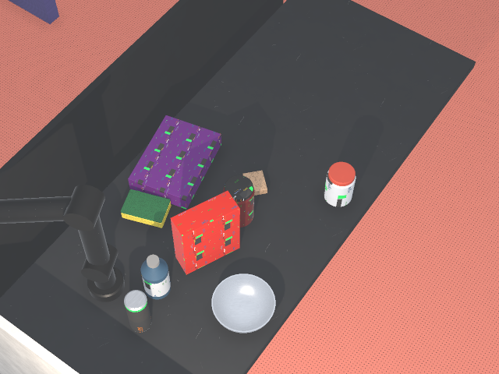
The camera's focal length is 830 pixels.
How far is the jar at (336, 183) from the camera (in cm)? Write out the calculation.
Actual span: about 7.0 cm
Opposite edges: (326, 182), (353, 186)
Span in the image = sqrt((353 - 326)^2 + (186 - 182)^2) = 27 px
Depth = focal length * actual span / span in the image = 830 * 7.0 / 27 = 215.2 cm
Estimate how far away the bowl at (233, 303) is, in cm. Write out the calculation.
Actual span: about 15.4 cm
Opposite edges: (211, 303), (274, 303)
Span in the image = 274 - 211 = 63 px
Depth = focal length * actual span / span in the image = 830 * 15.4 / 63 = 202.9 cm
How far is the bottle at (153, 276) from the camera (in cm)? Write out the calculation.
Actual span: about 6.1 cm
Opposite edges: (143, 278), (168, 275)
Span in the image = sqrt((168 - 143)^2 + (278 - 275)^2) = 25 px
Depth = focal length * actual span / span in the image = 830 * 6.1 / 25 = 202.5 cm
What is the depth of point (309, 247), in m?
2.158
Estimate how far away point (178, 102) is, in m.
2.581
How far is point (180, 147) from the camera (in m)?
2.265
